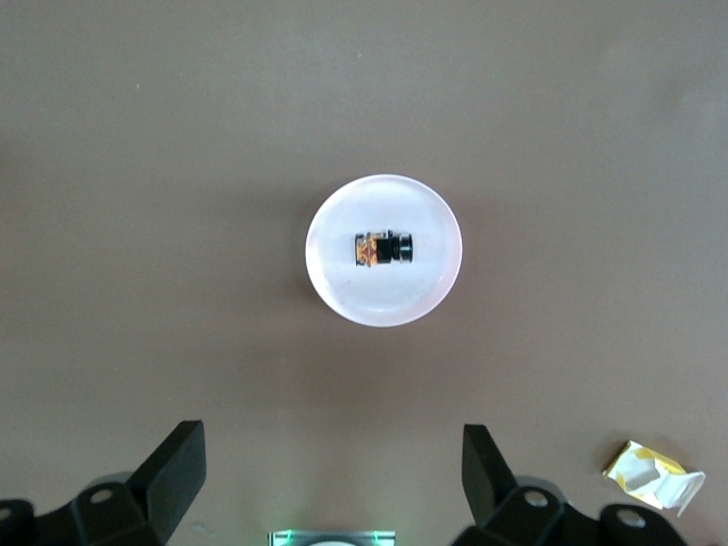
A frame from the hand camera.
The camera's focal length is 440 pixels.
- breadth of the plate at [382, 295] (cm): 18.5
